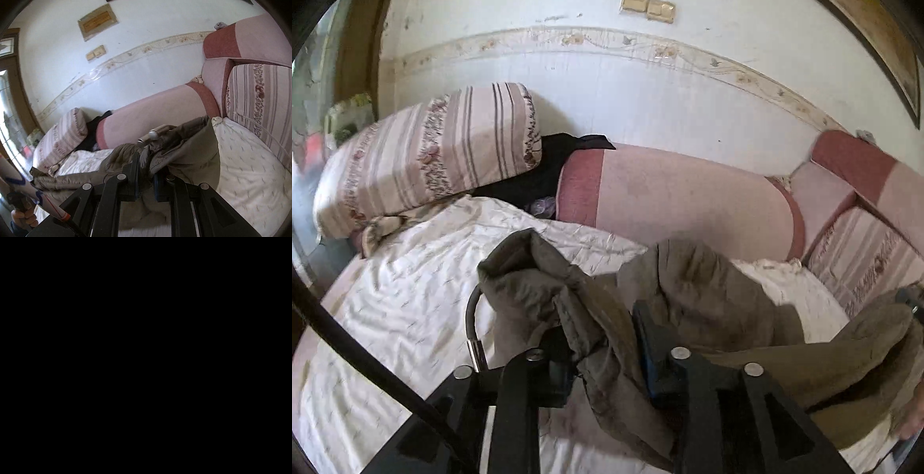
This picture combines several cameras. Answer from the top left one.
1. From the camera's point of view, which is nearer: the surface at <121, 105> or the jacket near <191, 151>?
the jacket near <191, 151>
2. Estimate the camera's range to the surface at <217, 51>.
48.3 centimeters
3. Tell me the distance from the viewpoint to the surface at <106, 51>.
70.6 centimeters
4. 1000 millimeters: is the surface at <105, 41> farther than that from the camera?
no
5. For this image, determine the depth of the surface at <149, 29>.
61.9 centimeters
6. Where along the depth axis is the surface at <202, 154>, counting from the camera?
8.4 centimeters
